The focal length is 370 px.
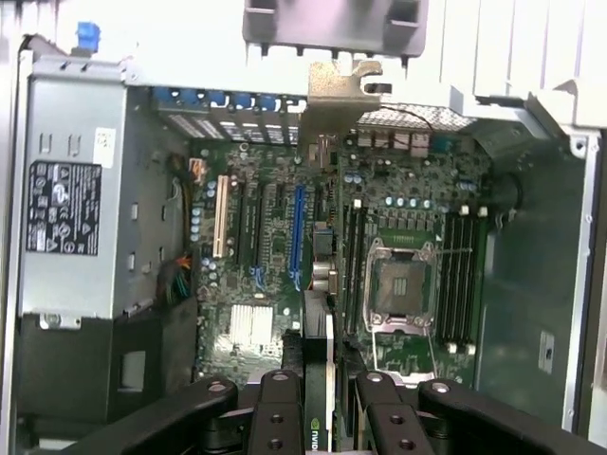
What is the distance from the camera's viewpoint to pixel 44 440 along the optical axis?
0.890ft

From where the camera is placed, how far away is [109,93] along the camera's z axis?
255mm

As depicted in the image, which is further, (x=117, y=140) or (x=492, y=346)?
(x=492, y=346)

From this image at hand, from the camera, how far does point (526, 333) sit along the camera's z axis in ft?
1.049

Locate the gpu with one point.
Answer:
(321, 370)

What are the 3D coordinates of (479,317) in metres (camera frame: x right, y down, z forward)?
(0.194, 0.094, 0.407)

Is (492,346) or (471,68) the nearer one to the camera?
(492,346)

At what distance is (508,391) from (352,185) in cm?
24.9

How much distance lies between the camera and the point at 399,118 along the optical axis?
33.9cm

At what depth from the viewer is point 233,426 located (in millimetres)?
94

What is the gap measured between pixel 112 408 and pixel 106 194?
151mm

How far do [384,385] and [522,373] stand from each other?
0.291m

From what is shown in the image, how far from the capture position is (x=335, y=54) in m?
0.423

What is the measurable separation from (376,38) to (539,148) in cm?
22.2

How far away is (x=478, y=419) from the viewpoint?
0.086 m

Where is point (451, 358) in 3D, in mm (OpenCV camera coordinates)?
(164, 140, 408)

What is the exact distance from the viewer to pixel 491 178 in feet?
1.321

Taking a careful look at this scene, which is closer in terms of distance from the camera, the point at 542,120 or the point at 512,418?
the point at 512,418
